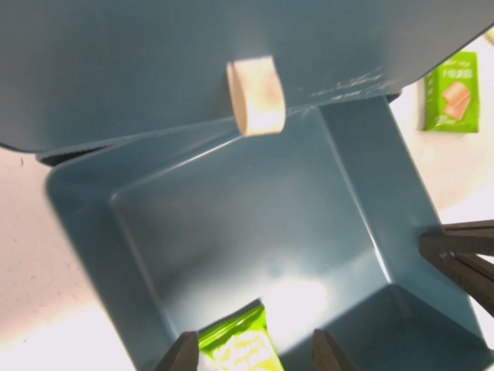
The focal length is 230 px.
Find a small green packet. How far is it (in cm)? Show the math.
Position in the image: (450, 82)
Edges: (426, 90), (478, 92)
Size in pixels = √((478 − 426)² + (92 − 90)²) = 52 px
Actual size ≈ 4.8 cm
Depth = focal length × actual size / size in pixels = 230 × 4.8 / 52 = 21.2 cm
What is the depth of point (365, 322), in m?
0.193
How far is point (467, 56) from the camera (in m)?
0.214
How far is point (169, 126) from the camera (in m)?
0.088
